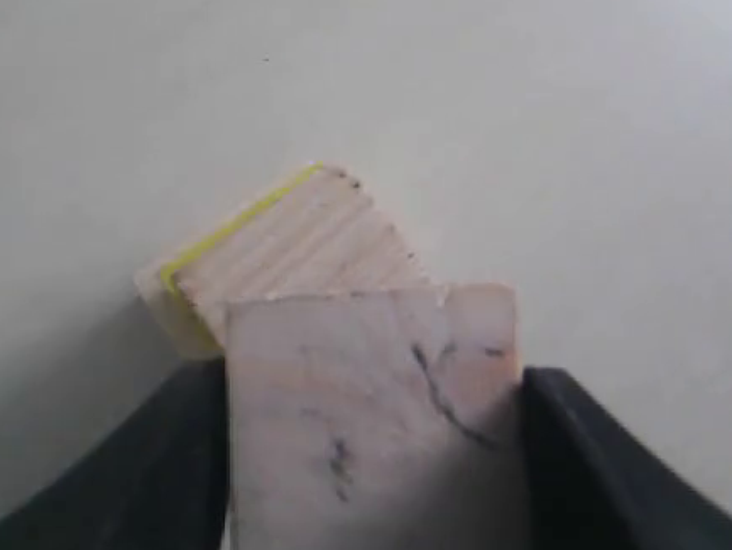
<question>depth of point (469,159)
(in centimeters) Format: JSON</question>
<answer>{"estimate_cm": 40.6}</answer>
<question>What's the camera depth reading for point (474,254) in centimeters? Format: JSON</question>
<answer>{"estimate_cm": 40.3}</answer>
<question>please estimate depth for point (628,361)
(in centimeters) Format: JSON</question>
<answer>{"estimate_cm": 41.4}</answer>
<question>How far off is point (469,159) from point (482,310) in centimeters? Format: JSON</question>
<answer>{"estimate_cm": 30.3}</answer>
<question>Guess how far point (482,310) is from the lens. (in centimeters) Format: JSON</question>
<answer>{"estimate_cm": 11.2}</answer>
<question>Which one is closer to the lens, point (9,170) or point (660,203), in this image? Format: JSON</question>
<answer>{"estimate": "point (9,170)"}</answer>
